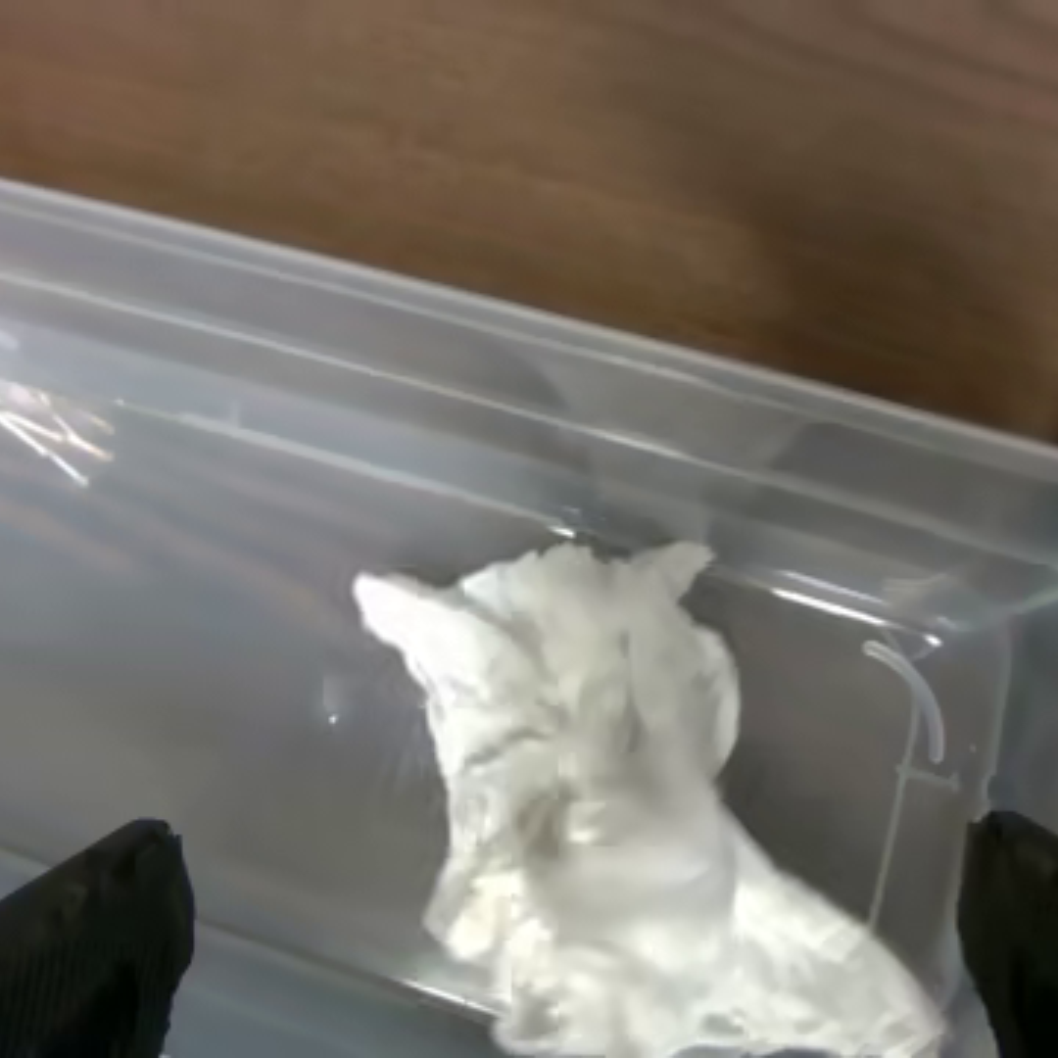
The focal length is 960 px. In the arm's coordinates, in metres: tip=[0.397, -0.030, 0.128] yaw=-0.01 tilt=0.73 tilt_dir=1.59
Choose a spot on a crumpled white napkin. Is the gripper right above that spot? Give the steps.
Crumpled white napkin: at (592, 777)
Where the gripper would land: (571, 834)
Offset right in the image ≈ 0.004 m
Offset up in the image ≈ 0.011 m
Image right, in the arm's axes = (cos(yaw), sin(yaw)) = (cos(-0.01), sin(-0.01)) = (1.000, -0.010)
Image up, in the arm's axes = (-sin(yaw), cos(yaw)) = (0.010, 1.000)
Move = offset right · image right + offset up · image up = 0.004 · (1.000, -0.010) + 0.011 · (0.010, 1.000) = (0.004, 0.011) m
New position = tip + move = (0.397, -0.030) + (0.004, 0.011) = (0.401, -0.019) m
Length of the move = √(0.004² + 0.011²) = 0.012 m
Lined up (within 0.02 m)? 0.012 < 0.02, so yes
